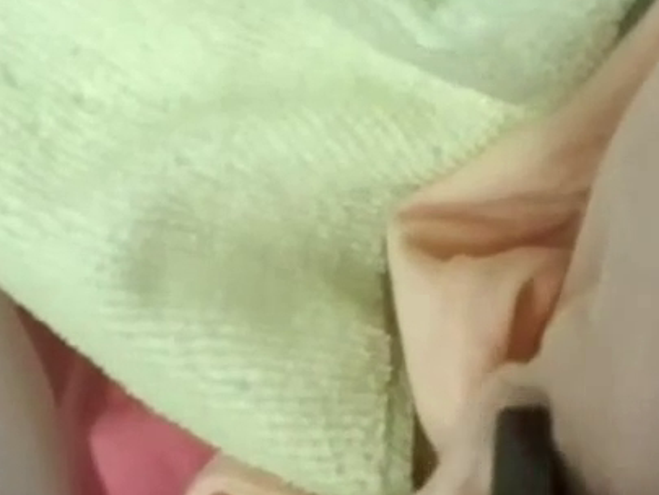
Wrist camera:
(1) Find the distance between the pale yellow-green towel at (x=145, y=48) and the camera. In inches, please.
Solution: 7.9 inches
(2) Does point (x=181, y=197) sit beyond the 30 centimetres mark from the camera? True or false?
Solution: false
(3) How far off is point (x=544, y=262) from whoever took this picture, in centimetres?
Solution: 17.9 centimetres
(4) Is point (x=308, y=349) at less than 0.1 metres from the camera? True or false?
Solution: false
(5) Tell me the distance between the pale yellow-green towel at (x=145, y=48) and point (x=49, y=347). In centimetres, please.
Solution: 8.6 centimetres
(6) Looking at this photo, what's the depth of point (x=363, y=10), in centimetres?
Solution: 17.3 centimetres
